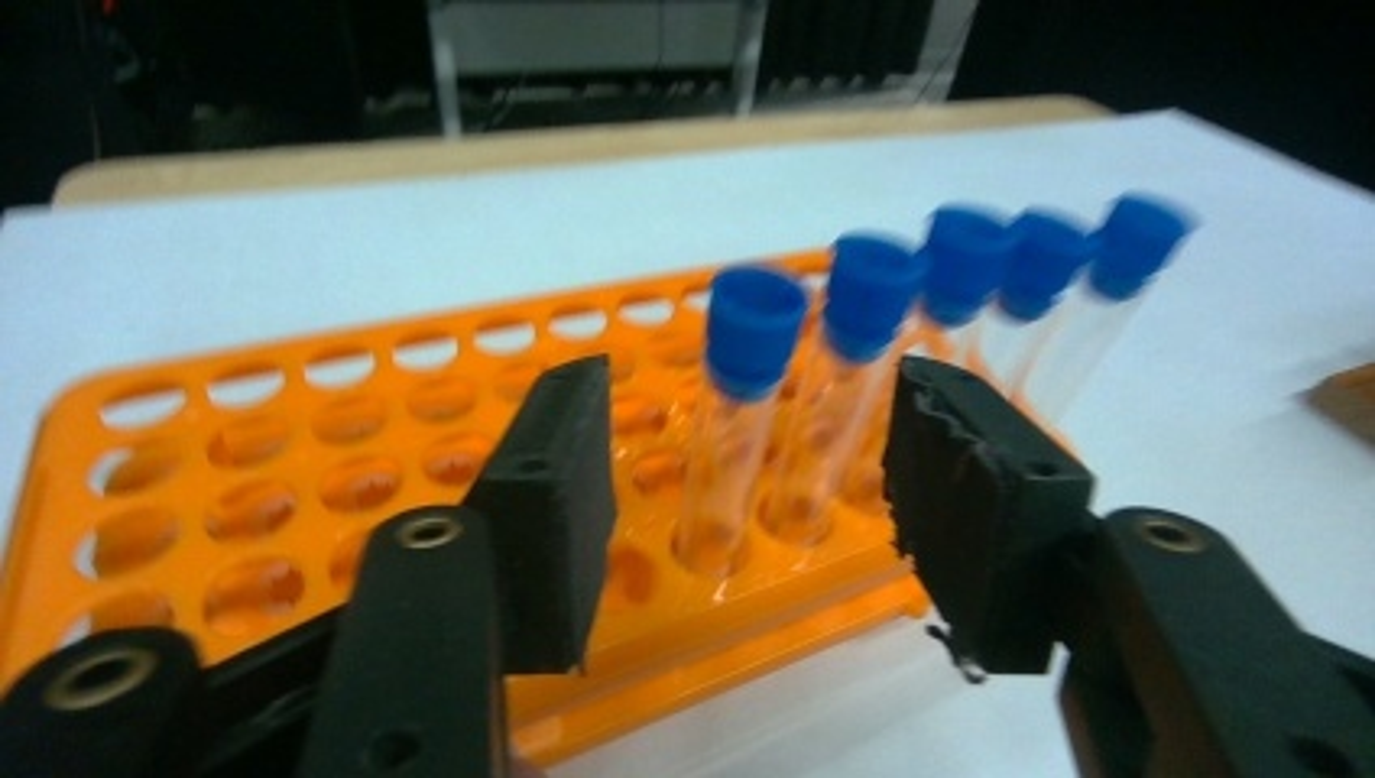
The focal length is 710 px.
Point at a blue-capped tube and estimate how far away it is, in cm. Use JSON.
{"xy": [757, 309], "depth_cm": 10.8}
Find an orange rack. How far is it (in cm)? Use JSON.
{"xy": [222, 468], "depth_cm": 16.7}
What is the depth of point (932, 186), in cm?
43.9
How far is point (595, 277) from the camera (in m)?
0.32
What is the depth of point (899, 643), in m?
0.20
